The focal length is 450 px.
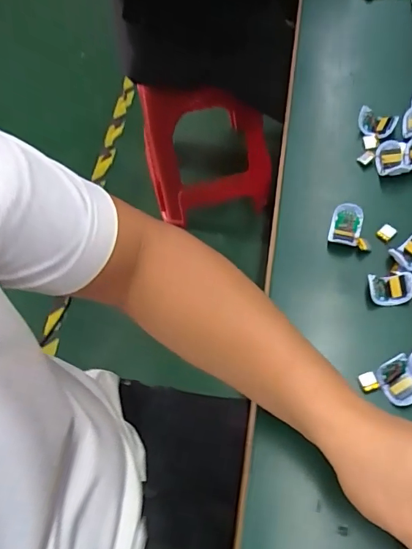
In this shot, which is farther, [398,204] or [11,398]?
[398,204]

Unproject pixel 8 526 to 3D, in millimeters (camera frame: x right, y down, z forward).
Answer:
(-119, 154, 269)

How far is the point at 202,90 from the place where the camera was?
108.7 cm

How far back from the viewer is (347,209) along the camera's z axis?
459 mm

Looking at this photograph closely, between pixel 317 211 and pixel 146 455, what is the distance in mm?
371

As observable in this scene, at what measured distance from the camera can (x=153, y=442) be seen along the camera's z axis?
48.4cm

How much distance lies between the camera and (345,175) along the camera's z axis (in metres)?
0.535

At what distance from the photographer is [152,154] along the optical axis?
4.289ft

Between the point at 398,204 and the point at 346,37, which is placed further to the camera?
the point at 346,37

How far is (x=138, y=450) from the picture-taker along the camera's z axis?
0.454 metres

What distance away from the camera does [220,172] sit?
4.537 feet

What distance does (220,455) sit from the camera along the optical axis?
0.480 m

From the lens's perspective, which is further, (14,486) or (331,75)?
(331,75)

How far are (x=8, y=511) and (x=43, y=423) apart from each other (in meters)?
0.054

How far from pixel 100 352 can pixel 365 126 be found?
0.416 m

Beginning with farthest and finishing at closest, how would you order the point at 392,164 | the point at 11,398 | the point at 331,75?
the point at 331,75 > the point at 392,164 > the point at 11,398

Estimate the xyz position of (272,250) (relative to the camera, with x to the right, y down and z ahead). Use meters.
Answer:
(0.106, -0.032, 0.697)

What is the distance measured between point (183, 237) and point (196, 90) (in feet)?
2.674

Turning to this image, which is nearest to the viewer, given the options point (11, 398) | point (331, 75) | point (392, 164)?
point (11, 398)

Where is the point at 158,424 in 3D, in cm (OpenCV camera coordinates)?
(-5.3, 17.6, 51.0)

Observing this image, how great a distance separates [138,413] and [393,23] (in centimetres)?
59.9

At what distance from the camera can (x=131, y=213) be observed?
378 millimetres

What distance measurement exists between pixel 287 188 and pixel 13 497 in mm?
479
